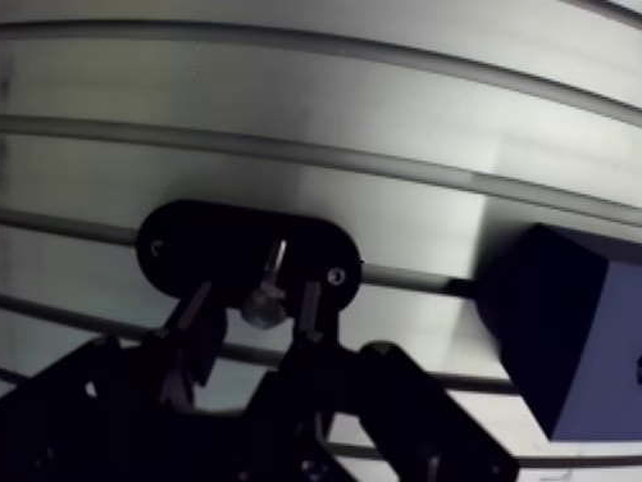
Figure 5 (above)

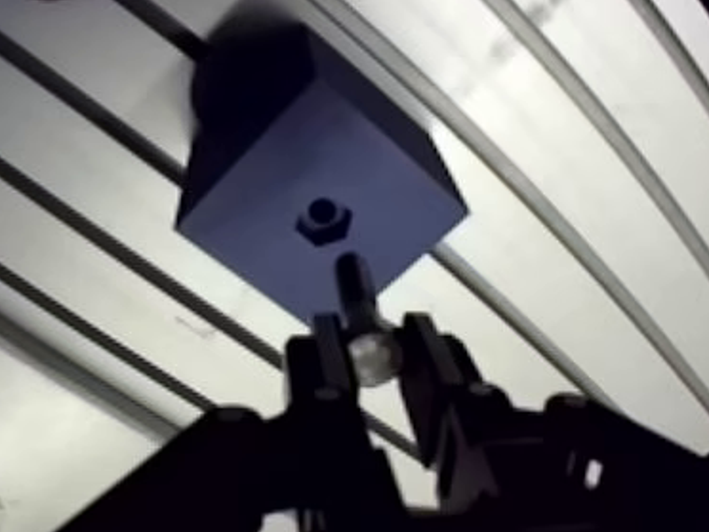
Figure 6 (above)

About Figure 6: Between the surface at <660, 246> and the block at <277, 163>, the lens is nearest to the block at <277, 163>.
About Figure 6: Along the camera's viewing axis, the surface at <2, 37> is 27.6 cm out.
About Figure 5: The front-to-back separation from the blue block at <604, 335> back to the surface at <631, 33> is 3.9 cm.
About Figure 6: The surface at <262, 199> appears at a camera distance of 24.6 cm.
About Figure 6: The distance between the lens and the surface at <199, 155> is 28.1 cm.
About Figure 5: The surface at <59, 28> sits 21.0 cm from the camera.
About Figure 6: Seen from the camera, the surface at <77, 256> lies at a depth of 33.0 cm.
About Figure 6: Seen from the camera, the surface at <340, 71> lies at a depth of 25.8 cm.
